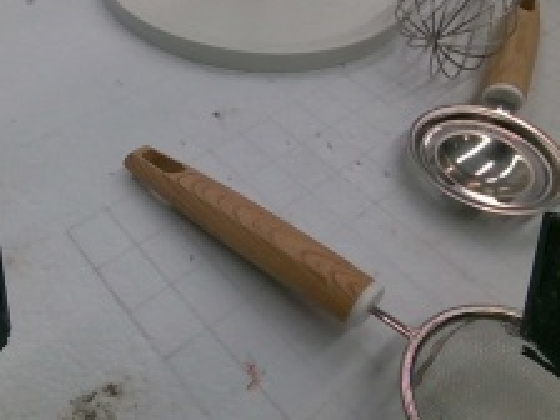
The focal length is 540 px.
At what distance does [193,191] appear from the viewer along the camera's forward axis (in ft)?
0.724

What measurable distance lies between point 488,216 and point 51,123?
21.1 centimetres

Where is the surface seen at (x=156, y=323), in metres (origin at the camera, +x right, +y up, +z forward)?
(-0.047, -0.043, 0.201)

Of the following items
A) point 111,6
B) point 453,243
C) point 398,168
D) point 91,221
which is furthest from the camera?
point 111,6

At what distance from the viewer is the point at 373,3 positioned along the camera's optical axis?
1.125ft

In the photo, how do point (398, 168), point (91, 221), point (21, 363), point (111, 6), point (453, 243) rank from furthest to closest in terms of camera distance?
1. point (111, 6)
2. point (398, 168)
3. point (453, 243)
4. point (91, 221)
5. point (21, 363)

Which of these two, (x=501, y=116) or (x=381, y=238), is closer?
(x=381, y=238)

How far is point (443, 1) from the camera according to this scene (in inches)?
14.75

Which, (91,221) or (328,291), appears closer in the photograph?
(328,291)

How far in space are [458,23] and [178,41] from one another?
0.182 metres

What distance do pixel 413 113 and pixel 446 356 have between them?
136 mm

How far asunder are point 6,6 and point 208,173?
0.185 meters

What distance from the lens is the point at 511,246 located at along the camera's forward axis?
0.249 m

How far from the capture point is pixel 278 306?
214mm

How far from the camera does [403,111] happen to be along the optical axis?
0.976ft

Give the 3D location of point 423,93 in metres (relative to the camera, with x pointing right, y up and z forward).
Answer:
(0.077, 0.064, 0.309)

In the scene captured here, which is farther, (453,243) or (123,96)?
(123,96)

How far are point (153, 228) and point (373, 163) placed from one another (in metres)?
0.111

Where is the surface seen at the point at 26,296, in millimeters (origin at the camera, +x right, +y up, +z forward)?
(-98, -33, 199)

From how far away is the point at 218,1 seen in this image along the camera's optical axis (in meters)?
0.324

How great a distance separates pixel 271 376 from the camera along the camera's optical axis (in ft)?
0.642

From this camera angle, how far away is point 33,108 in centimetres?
26.1

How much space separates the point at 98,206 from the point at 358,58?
17.5cm
